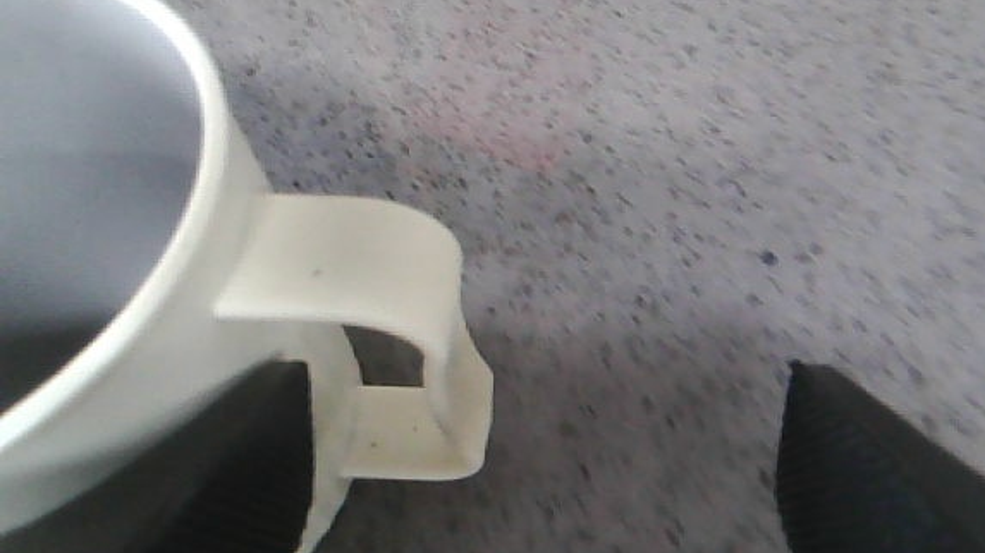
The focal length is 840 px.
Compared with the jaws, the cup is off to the left.
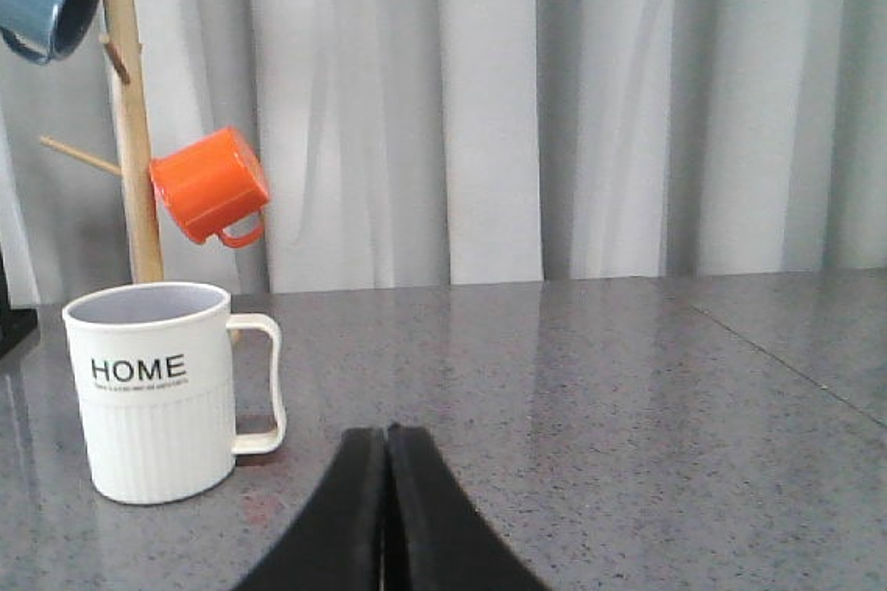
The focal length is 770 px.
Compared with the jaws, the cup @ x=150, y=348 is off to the left.
